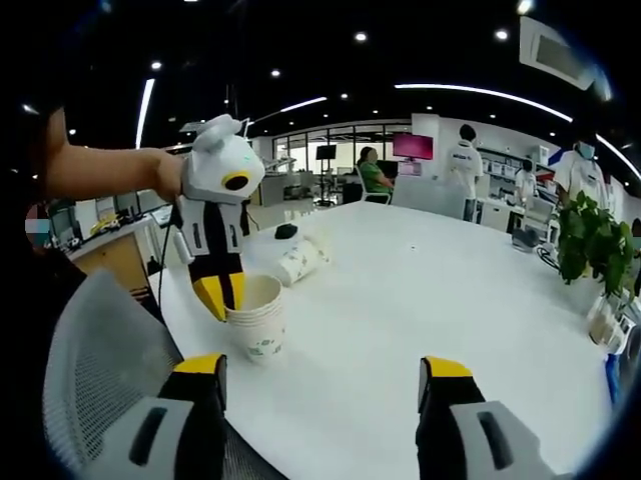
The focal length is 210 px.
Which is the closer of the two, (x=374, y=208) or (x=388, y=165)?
(x=374, y=208)

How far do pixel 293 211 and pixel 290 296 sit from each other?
3806 millimetres

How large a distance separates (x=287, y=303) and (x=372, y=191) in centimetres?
200.2

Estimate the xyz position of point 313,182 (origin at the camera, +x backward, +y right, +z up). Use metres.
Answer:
(-5.092, -0.176, 1.851)

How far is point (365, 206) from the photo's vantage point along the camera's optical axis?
1.138 meters

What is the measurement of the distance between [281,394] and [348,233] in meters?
0.580

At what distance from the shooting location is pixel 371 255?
0.543 m

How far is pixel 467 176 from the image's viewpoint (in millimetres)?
1762

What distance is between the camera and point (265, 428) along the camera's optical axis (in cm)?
15.7

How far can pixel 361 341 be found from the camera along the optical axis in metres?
0.278

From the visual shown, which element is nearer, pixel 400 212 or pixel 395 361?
pixel 395 361

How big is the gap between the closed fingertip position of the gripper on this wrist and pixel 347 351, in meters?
0.155

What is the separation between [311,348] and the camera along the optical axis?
269mm

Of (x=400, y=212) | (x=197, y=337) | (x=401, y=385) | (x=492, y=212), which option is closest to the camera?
(x=401, y=385)

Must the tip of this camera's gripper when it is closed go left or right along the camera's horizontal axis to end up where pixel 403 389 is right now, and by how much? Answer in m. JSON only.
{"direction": "right", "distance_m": 0.085}

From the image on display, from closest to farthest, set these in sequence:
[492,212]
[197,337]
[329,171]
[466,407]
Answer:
[466,407] → [197,337] → [492,212] → [329,171]

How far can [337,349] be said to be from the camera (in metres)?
0.266

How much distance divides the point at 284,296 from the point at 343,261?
0.615ft

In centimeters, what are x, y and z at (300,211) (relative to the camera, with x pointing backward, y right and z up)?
(-403.1, -38.9, 86.4)

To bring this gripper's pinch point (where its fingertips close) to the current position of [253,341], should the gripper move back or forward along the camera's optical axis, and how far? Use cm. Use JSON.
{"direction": "forward", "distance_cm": 8.1}

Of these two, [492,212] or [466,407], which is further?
[492,212]

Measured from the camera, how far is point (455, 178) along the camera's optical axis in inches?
73.26

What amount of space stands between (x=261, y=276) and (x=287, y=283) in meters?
0.163

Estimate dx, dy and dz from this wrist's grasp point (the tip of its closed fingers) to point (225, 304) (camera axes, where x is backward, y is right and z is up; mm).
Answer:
(-70, -109, 5)

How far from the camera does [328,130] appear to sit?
4.925 m

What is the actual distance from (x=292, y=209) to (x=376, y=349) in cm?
411.8

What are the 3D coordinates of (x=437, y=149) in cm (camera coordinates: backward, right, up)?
(-371.2, 256.2, 235.4)
